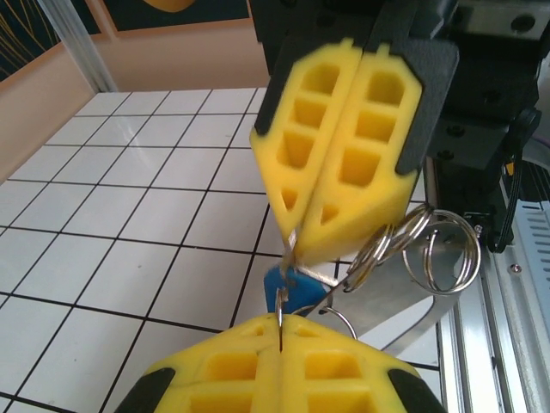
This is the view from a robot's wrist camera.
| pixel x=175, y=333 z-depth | 0.357 meters |
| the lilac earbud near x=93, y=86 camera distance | no lilac earbud visible |
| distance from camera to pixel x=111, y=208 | 0.507 meters |
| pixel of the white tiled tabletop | x=130, y=198 |
